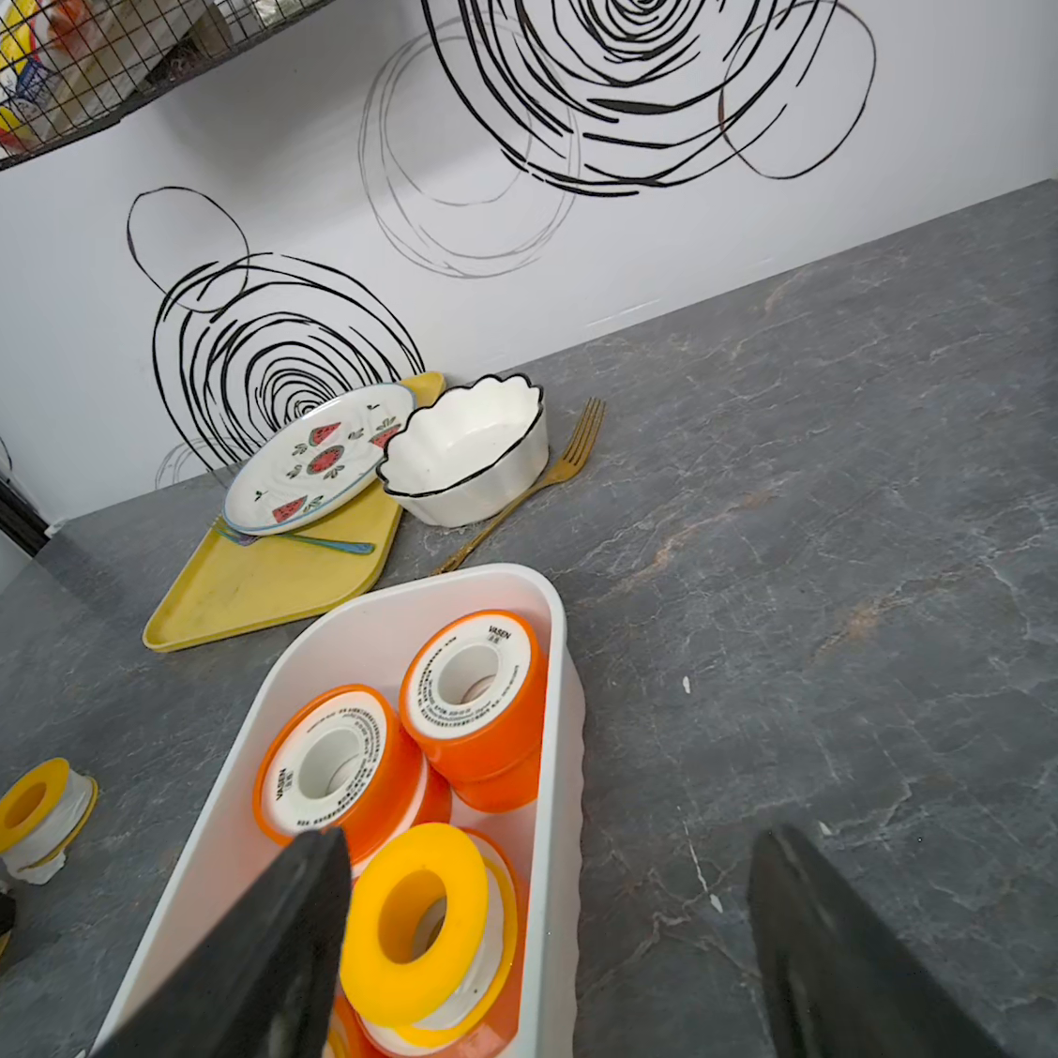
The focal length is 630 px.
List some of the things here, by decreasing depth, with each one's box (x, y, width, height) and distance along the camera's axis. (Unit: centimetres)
white strawberry plate: [223, 385, 193, 151]; 61.9 cm
yellow tray: [143, 372, 303, 280]; 53.0 cm
white bowl: [376, 373, 173, 154]; 52.8 cm
orange tape roll: [400, 611, 148, 202]; 29.2 cm
orange tape roll: [253, 685, 198, 190]; 29.0 cm

